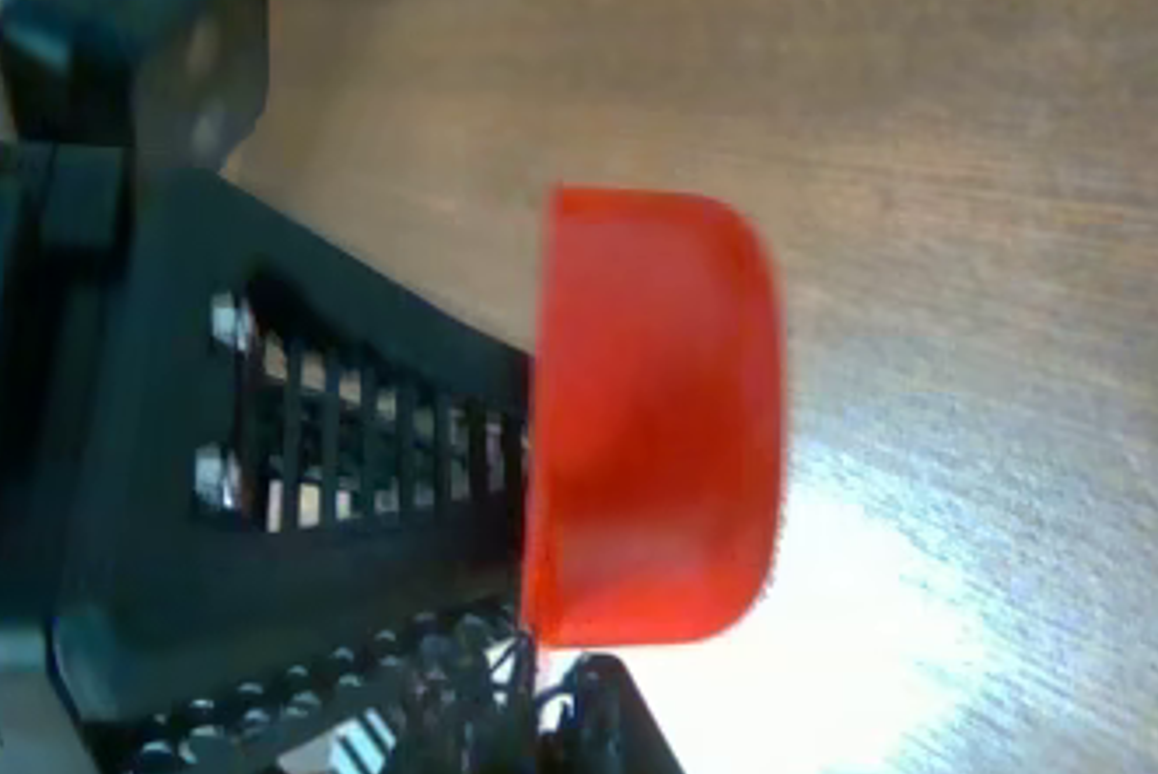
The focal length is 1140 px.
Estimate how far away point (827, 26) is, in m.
0.312
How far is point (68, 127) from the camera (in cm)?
17.3
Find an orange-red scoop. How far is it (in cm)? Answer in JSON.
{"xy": [652, 523], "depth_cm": 9.5}
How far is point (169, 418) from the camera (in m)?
0.124
